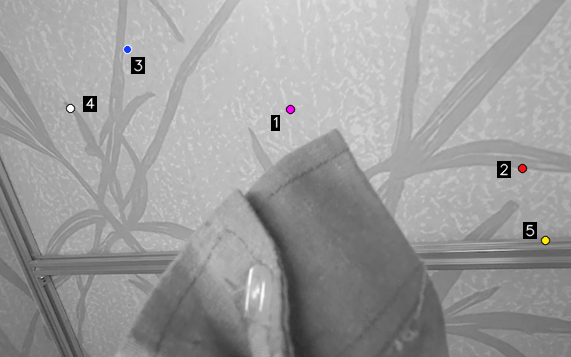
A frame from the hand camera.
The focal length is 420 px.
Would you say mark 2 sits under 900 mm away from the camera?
Yep.
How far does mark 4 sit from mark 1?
414 mm.
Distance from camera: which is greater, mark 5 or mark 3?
Mark 3.
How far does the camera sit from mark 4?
765 mm.
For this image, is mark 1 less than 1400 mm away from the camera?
Yep.
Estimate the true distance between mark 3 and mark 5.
687 mm.
